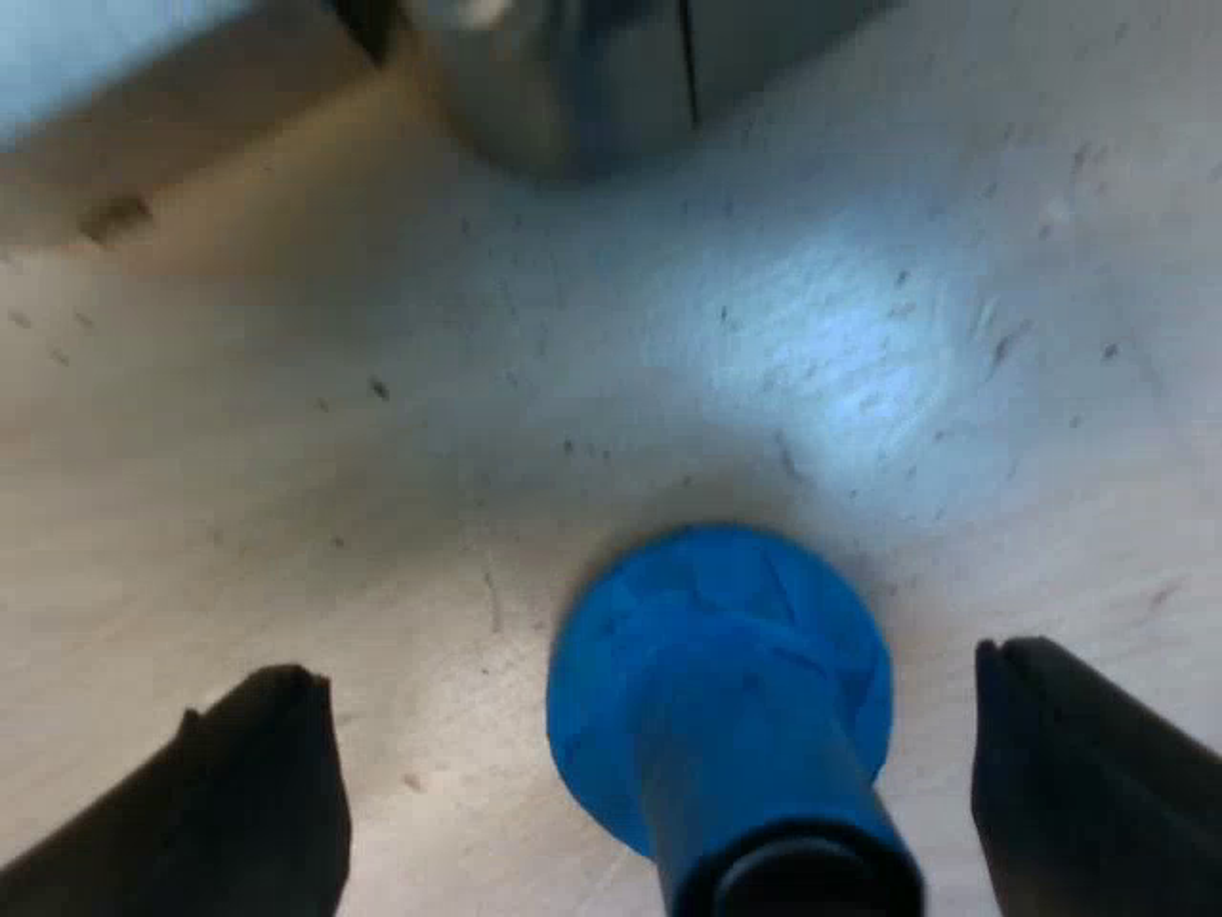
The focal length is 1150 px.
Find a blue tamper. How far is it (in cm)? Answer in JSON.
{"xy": [718, 682], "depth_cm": 13.8}
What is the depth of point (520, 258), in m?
0.16
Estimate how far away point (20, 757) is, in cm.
17.3
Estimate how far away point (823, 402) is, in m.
0.17
